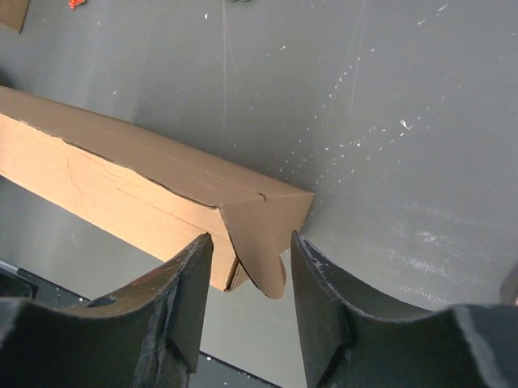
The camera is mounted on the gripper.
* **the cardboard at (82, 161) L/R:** left
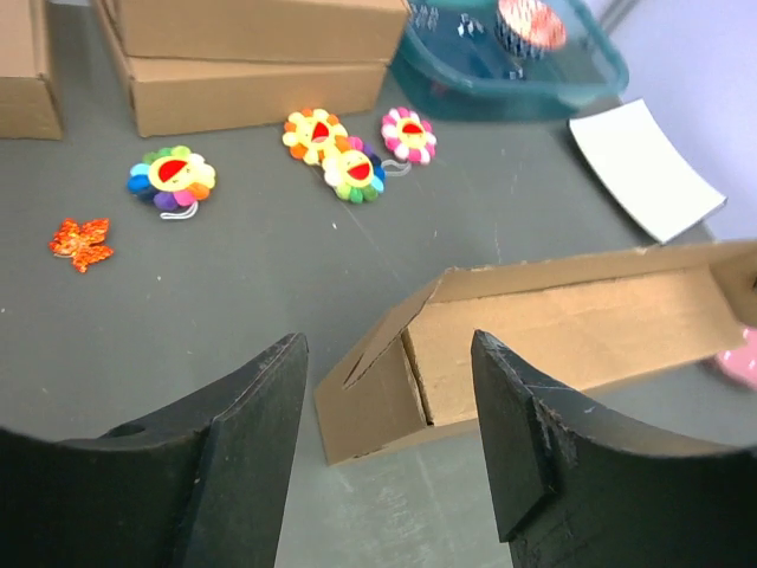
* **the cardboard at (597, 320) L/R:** right
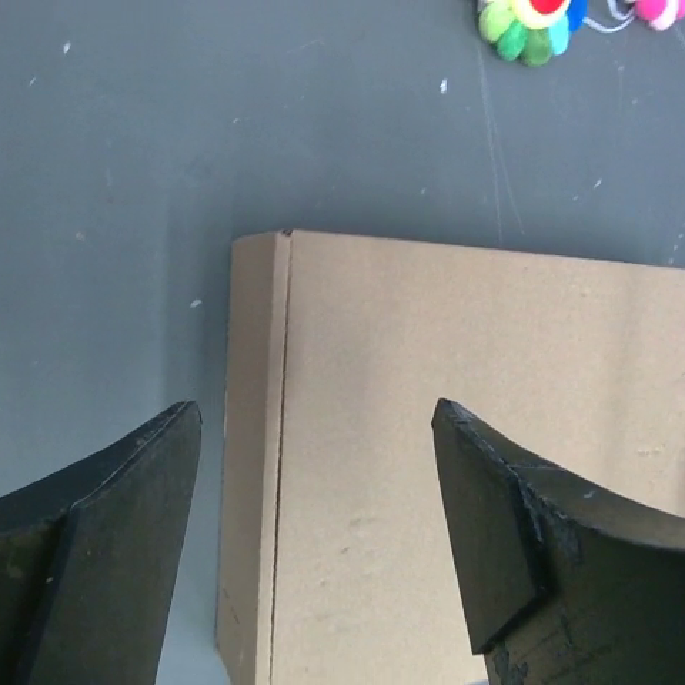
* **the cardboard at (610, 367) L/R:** right
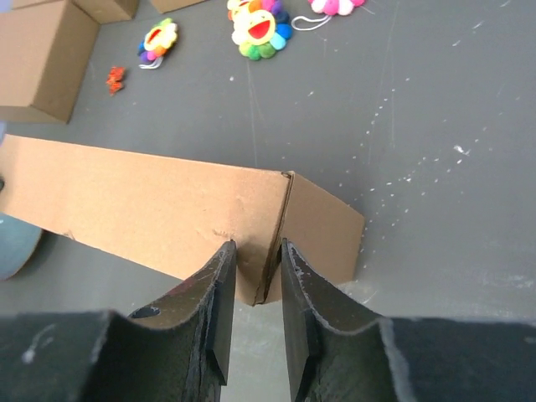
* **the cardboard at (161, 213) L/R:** left
